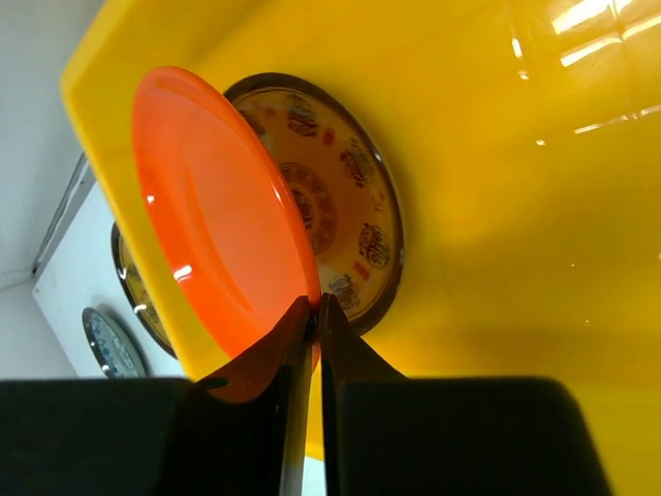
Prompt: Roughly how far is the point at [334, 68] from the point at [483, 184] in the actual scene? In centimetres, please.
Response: approximately 9 centimetres

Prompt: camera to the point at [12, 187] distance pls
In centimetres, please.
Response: approximately 41 centimetres

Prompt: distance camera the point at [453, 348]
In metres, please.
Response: approximately 0.21 metres

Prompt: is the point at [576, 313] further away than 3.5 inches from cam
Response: yes

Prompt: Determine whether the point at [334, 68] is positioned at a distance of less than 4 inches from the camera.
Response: no

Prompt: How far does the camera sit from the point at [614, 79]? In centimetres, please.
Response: approximately 13 centimetres

